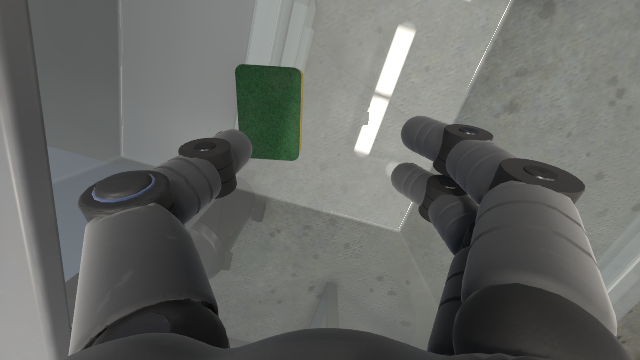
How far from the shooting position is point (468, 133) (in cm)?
11.5

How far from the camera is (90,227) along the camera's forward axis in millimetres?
74

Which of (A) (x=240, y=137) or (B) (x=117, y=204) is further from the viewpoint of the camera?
(A) (x=240, y=137)

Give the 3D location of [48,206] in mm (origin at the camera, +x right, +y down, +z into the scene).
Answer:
(-108, 11, 98)

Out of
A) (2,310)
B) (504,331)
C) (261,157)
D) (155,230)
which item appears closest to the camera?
(504,331)

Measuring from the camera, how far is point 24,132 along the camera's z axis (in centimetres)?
8.2

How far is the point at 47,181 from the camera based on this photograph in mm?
95

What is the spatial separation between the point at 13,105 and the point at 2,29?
0.071 ft

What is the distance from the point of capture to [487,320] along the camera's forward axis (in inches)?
1.70

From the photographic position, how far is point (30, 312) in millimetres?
109

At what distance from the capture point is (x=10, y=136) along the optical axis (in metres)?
0.080

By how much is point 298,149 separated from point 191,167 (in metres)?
0.166

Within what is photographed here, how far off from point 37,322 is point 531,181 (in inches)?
8.19

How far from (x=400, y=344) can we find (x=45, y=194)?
0.133m

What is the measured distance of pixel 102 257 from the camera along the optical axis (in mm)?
62

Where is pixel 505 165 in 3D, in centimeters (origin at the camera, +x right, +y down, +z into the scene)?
(6.5, -0.5, 8.6)

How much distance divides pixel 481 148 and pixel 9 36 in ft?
0.536

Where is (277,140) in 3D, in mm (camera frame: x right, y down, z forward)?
(-46, -42, 263)

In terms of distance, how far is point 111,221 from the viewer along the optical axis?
0.072m

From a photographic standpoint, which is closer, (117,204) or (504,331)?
(504,331)

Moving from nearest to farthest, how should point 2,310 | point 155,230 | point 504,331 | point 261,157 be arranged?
point 504,331, point 155,230, point 2,310, point 261,157

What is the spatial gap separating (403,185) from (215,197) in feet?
0.348

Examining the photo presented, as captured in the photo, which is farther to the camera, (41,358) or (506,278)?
(41,358)
